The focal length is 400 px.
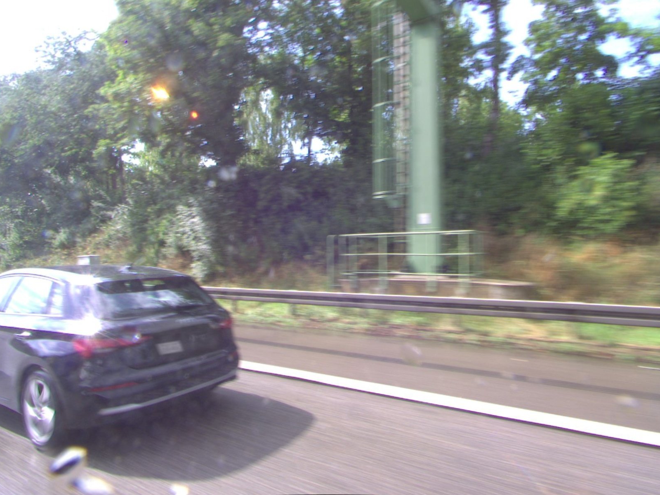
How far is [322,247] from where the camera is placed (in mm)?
14453

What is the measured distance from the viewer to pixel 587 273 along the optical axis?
9386 mm

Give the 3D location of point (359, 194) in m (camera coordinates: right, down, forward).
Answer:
(1.08, -1.85, 14.86)

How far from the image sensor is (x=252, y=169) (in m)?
20.3

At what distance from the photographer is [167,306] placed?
11.6ft

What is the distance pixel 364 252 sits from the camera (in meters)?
13.1

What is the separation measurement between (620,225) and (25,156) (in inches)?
1361

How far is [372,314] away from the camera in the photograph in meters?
9.12

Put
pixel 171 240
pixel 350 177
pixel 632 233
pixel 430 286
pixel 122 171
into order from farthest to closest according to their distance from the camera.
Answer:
pixel 122 171
pixel 171 240
pixel 350 177
pixel 632 233
pixel 430 286

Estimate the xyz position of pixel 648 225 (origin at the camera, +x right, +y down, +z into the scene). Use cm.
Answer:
(788, -53, 1010)

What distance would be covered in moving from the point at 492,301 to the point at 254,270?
393 inches

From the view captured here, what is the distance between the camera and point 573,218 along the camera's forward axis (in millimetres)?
10864

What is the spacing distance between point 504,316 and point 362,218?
7.84 m

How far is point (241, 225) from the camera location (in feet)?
51.6

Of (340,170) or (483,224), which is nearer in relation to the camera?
(483,224)

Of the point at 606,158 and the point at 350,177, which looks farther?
the point at 350,177

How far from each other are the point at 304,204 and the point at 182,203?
24.3 ft

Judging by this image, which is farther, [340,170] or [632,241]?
[340,170]

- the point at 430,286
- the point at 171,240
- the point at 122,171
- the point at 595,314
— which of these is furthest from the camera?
the point at 122,171

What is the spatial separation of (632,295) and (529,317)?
11.6ft

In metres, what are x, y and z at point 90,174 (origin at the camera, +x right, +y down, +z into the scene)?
(-19.39, -5.69, 32.71)

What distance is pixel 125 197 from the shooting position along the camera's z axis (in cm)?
2595

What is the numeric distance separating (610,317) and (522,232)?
16.7ft
